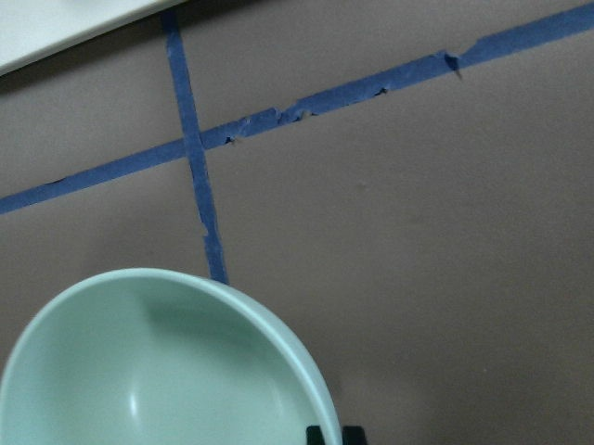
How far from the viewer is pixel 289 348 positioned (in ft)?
0.557

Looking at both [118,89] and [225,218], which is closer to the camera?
[225,218]

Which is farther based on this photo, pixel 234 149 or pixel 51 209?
pixel 51 209

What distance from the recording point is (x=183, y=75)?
219 mm

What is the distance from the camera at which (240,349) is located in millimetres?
187

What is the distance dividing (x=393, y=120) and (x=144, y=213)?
0.444 feet

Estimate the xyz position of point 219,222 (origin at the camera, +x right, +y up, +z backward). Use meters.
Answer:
(-0.039, -0.001, -0.212)

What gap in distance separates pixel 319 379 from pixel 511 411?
0.249 ft

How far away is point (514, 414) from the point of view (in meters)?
0.167

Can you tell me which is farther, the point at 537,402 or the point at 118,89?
the point at 118,89

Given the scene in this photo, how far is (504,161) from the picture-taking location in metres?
0.169

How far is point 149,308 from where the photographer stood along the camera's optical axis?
185 millimetres

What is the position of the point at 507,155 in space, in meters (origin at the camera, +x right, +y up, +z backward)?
(0.082, 0.026, -0.168)

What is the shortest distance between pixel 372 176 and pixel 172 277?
95mm

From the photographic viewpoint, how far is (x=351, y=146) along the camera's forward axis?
0.621 ft

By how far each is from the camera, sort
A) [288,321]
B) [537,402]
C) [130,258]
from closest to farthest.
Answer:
[537,402], [288,321], [130,258]

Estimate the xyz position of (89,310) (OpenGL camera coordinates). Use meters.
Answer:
(-0.088, -0.038, -0.181)

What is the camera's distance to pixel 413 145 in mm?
180

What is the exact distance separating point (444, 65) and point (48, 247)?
0.232 m

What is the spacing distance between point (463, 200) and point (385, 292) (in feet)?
0.164

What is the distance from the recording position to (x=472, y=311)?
17.2 cm

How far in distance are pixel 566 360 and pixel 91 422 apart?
0.199 meters

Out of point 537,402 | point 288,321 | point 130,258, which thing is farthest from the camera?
point 130,258
